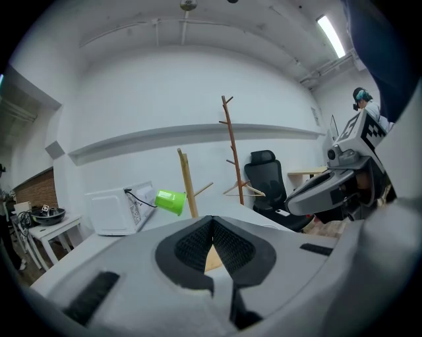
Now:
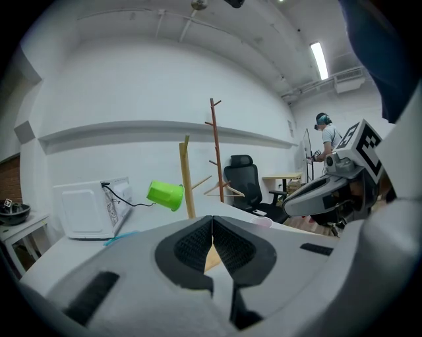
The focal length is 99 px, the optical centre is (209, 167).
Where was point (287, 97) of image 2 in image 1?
[306, 81]
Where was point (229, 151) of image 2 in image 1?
[249, 148]
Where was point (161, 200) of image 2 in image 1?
[166, 207]
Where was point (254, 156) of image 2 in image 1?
[276, 151]
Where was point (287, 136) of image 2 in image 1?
[313, 125]
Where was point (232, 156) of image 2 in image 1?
[252, 153]
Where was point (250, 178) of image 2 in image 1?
[273, 175]
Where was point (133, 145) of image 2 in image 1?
[154, 151]
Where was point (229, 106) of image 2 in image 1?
[244, 101]
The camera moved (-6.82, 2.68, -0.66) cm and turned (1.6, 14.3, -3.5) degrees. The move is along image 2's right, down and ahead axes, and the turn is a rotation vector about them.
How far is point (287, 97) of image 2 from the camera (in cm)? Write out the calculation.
Match in image 1: (306, 81)
Lens distortion: too large to triangulate
Estimated depth ≈ 235.0 cm
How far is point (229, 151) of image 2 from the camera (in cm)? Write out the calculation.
Match in image 1: (249, 148)
Lens distortion: small
With the camera's turn undone = (249, 148) rotated by (-1.6, -14.3, 3.5) degrees = (223, 154)
Parallax in x = 223 - 229 = -6 px, too small to triangulate
Estimated depth ≈ 137.4 cm
